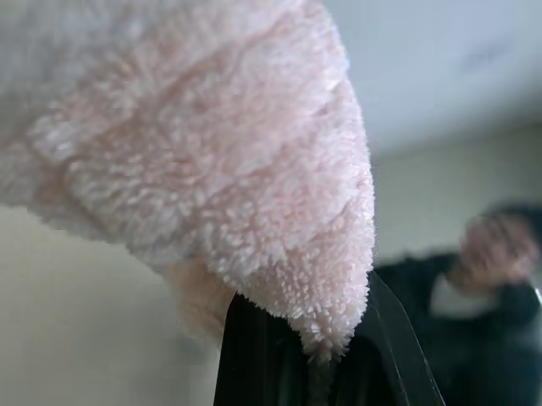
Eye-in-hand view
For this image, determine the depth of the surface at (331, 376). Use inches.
about 2.4 in

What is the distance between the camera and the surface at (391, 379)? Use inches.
about 2.1 in

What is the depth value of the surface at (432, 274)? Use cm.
about 87.6 cm

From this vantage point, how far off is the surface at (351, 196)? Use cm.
about 5.8 cm

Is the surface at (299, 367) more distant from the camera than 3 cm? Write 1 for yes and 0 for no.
1

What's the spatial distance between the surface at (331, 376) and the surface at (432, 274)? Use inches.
about 36.6 in

